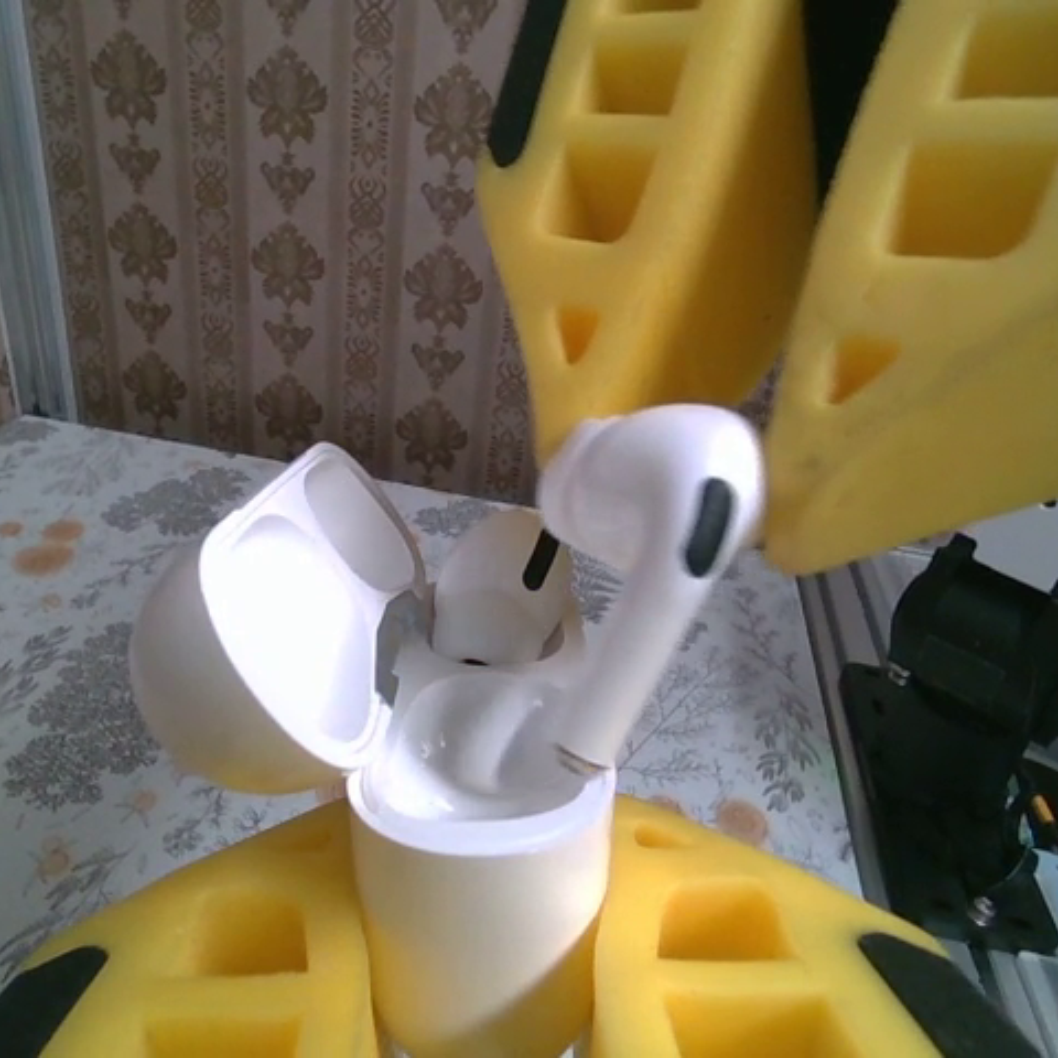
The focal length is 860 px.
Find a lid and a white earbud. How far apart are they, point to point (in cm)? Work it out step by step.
Lid: at (252, 651), depth ≈ 6.0 cm
White earbud: at (508, 574), depth ≈ 9.5 cm
Gap in the image plane ≈ 2.0 cm
Depth gap = 9.5 − 6.0 = 3.5 cm
Distance = √(gap in the image plane² + depth gap²) = √(2.0² + 3.5²) = 4.0 cm
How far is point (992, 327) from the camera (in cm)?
6.3
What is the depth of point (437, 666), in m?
0.080
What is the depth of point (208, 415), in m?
0.842
